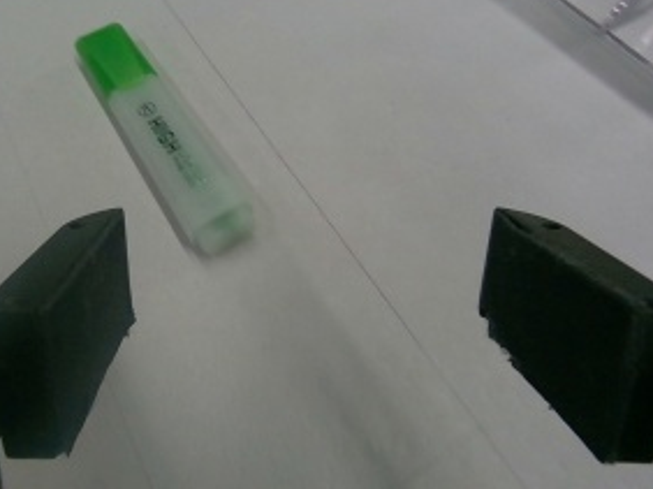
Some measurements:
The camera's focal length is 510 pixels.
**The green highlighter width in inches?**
Approximately 1.1 inches.

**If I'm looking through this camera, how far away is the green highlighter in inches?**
Approximately 7.0 inches.

